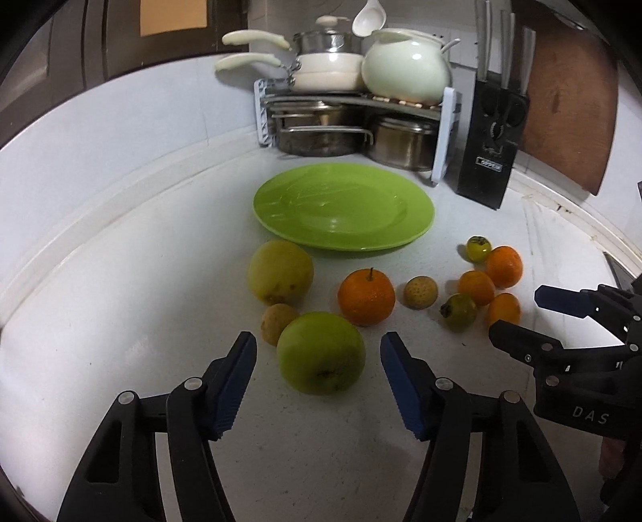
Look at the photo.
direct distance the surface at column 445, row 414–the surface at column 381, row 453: 83 millimetres
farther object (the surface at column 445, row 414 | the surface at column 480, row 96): the surface at column 480, row 96
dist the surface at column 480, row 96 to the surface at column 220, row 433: 420 millimetres
